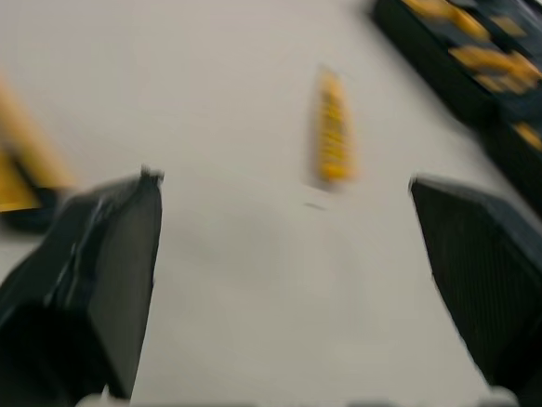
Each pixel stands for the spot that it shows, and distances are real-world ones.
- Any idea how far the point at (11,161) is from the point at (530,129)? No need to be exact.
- about 32 cm
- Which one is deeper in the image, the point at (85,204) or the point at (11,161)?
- the point at (11,161)
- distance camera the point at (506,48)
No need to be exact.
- about 32 cm
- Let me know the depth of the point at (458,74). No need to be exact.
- about 29 cm
